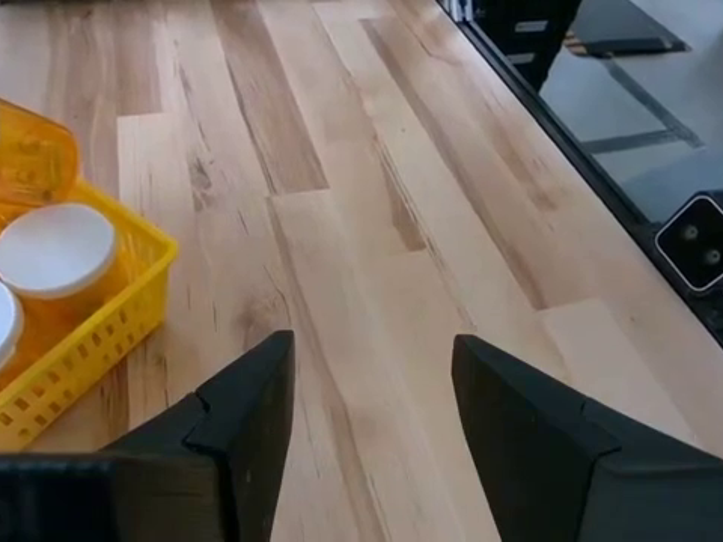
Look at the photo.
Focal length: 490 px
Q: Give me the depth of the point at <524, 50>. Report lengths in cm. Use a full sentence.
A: The camera is separated from the point at <524, 50> by 65.8cm.
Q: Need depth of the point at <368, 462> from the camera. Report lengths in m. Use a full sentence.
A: The distance between the lens and the point at <368, 462> is 0.220m.
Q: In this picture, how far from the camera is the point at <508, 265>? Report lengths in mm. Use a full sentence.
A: Along the camera's viewing axis, the point at <508, 265> is 301mm out.
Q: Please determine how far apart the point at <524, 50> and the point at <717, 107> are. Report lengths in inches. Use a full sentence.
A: A straight line from the point at <524, 50> to the point at <717, 107> would be 78.8in long.
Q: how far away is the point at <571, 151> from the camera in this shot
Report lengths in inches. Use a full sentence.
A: The distance from the camera to the point at <571, 151> is 14.7in.
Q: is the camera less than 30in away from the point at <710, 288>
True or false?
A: True
